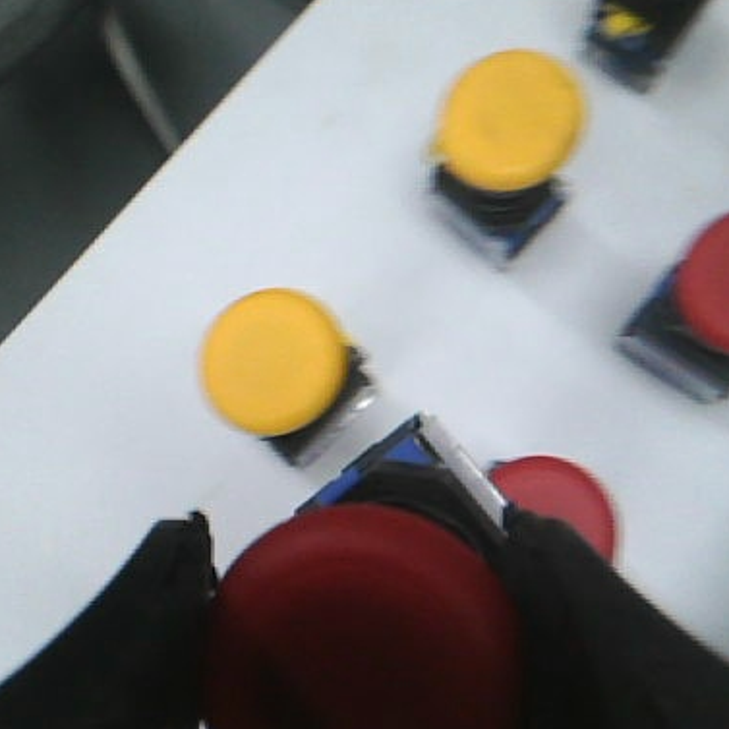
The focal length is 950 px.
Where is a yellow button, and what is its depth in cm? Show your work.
Pixel: (277, 349)
Edges: (207, 395), (339, 329)
Size in pixels = sqrt((339 - 207)^2 + (395 - 329)^2) = 148 px
Physical size ≈ 3.8 cm
Distance = focal length * physical size / size in pixels = 950 * 3.8 / 148 = 24.4 cm
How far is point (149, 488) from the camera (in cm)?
31.8
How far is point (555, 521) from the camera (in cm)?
11.9
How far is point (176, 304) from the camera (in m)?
0.33
